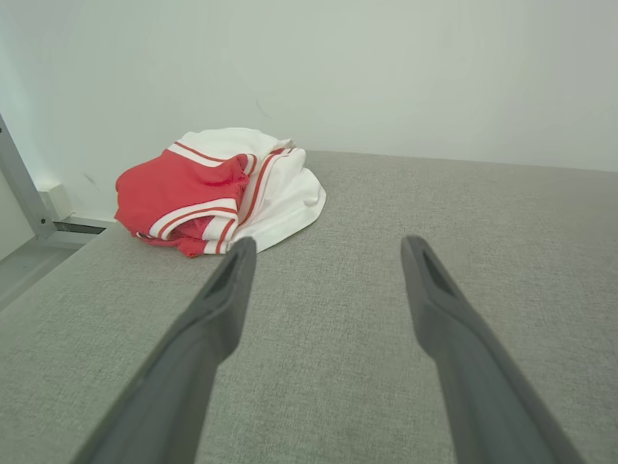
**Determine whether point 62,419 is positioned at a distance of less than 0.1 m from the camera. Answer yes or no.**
No.

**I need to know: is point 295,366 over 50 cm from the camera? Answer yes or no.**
No.

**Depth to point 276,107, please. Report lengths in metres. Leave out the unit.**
0.676

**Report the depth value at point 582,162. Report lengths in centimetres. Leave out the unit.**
57.7

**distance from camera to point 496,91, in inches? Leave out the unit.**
22.2

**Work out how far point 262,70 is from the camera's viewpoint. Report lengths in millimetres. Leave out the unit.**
649

